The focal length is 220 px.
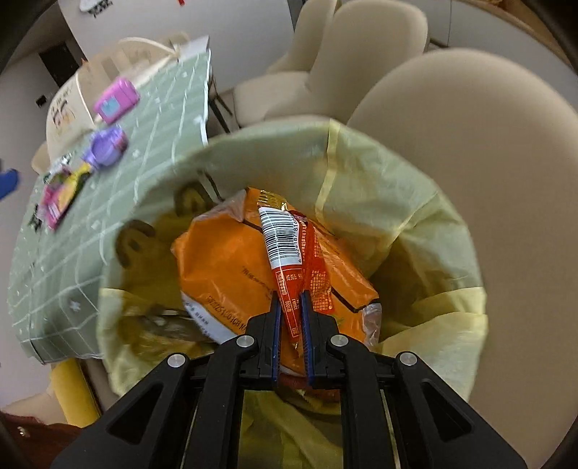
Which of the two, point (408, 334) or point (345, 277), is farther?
point (345, 277)

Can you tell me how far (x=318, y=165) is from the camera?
155mm

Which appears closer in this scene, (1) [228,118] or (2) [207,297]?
(2) [207,297]

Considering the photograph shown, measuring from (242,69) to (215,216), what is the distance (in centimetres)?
220.6

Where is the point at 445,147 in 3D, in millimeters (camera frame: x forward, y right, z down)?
(106, 99, -61)

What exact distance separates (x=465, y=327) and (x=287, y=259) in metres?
0.099

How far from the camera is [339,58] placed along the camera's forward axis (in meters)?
0.463

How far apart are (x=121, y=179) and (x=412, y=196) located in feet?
0.962

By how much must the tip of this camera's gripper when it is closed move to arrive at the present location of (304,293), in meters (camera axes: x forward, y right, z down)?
(-0.022, 0.006, -0.012)

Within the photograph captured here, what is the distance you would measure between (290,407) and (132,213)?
0.462ft

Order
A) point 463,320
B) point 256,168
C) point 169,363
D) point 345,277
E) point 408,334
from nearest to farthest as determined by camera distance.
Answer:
point 169,363
point 463,320
point 408,334
point 345,277
point 256,168

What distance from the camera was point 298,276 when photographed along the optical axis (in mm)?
113

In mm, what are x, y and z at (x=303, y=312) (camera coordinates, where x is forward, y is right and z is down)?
(97, 7, 31)

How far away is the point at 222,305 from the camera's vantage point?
10.2 centimetres

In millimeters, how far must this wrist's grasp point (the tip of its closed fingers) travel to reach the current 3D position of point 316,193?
78

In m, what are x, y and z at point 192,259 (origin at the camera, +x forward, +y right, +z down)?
(0.110, -0.051, 0.009)

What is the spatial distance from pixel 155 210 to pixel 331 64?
2.246 ft

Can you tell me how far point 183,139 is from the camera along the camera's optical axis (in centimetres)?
20.5

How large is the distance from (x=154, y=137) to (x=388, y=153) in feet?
0.897

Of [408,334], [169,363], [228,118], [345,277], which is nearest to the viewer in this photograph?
[169,363]

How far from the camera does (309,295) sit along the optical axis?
0.349 feet

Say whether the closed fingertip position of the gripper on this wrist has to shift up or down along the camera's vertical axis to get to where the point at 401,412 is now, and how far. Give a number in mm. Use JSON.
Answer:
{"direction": "down", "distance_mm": 17}

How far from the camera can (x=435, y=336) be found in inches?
3.38

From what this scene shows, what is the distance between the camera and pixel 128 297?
0.297ft

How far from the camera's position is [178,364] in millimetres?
61

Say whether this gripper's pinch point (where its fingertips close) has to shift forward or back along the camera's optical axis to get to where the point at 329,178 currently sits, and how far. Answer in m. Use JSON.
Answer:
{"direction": "forward", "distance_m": 0.020}

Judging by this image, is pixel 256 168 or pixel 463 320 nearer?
pixel 463 320
